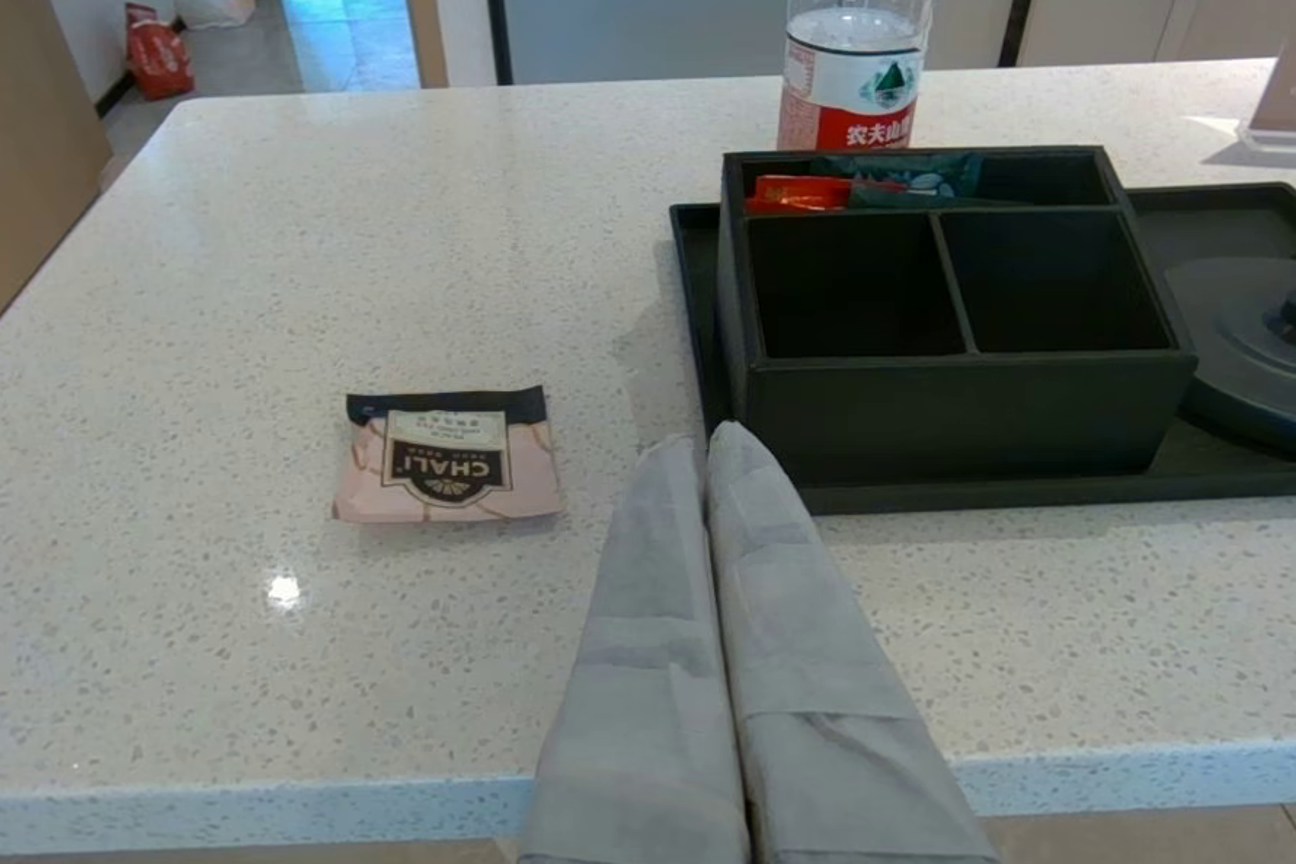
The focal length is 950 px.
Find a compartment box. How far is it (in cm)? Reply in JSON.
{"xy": [952, 342], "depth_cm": 35.9}
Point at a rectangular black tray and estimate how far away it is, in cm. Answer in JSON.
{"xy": [1242, 218], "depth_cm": 53.7}
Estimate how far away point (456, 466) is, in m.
0.40
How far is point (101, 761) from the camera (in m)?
0.31
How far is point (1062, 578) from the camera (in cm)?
35.4
